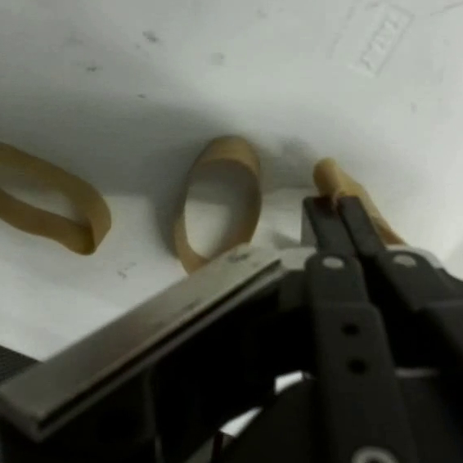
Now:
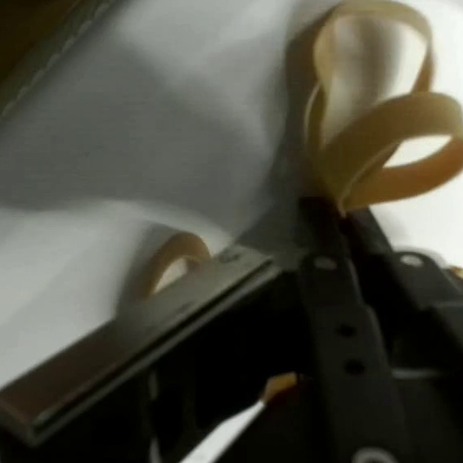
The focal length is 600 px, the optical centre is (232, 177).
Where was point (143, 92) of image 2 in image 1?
out of view
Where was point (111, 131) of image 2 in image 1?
out of view
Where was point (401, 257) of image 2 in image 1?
on the gripper
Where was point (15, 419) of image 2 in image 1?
on the gripper
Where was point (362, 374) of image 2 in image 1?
on the gripper
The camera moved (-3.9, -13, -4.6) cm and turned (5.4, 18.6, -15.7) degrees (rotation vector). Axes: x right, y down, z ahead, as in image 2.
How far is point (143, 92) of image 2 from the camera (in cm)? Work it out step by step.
Same point in image 1: out of view, so can't triangulate
Estimated depth ≈ 15.5 cm
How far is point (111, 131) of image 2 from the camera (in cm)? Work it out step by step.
Same point in image 1: out of view, so can't triangulate
Estimated depth ≈ 15.9 cm
